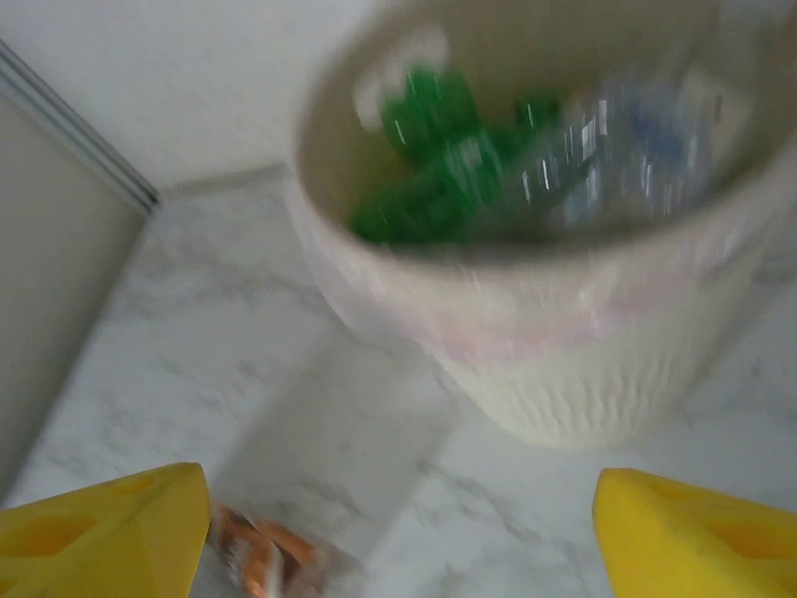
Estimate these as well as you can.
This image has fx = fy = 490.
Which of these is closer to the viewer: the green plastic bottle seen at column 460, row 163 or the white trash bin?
The white trash bin
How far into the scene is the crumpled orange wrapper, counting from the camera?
~40.1 cm
